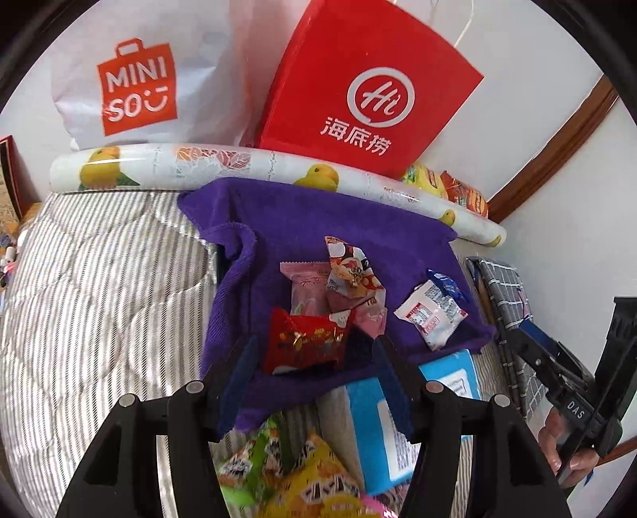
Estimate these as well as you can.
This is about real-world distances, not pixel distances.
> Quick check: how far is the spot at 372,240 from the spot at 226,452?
That's roughly 28.4 centimetres.
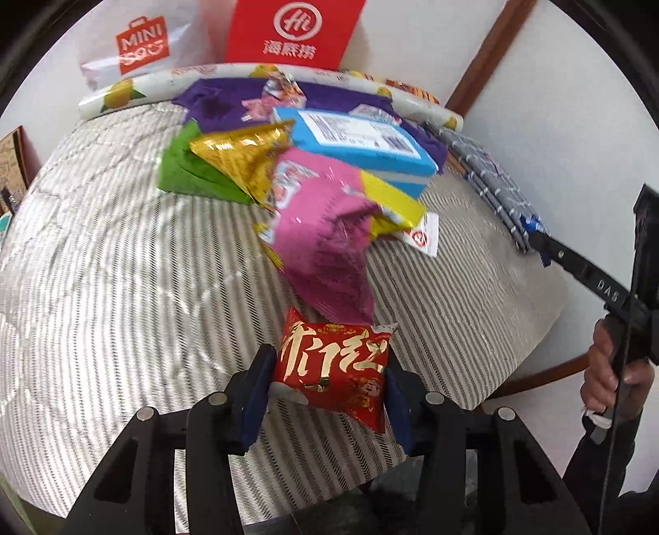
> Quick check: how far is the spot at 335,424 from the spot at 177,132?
That's roughly 33.8 centimetres.
